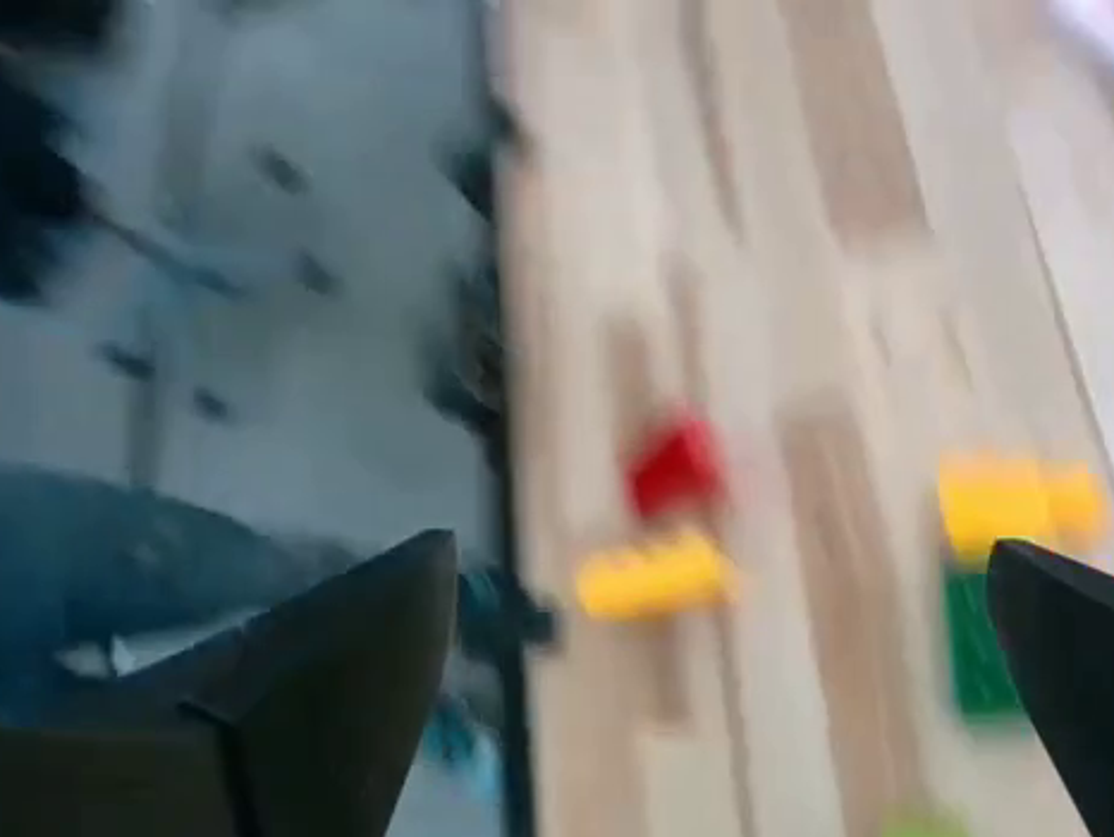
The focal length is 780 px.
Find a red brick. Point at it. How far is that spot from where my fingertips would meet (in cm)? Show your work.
Where the fingertips would meet: pixel (729, 566), depth ≈ 10.9 cm
Red brick: pixel (672, 460), depth ≈ 37.4 cm
Forward = object depth − fingertip depth = 37.4 − 10.9 = 26.5 cm
Right of the fingertips ≈ -0.1 cm
Down from the fingertips ≈ -0.6 cm
Straight-line distance = √(forward² + right² + down²) = √(26.5² + (-0.1)² + (-0.6)²) = 26.5 cm
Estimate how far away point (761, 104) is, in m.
0.432
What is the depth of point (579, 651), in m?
0.380
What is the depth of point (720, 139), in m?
0.435
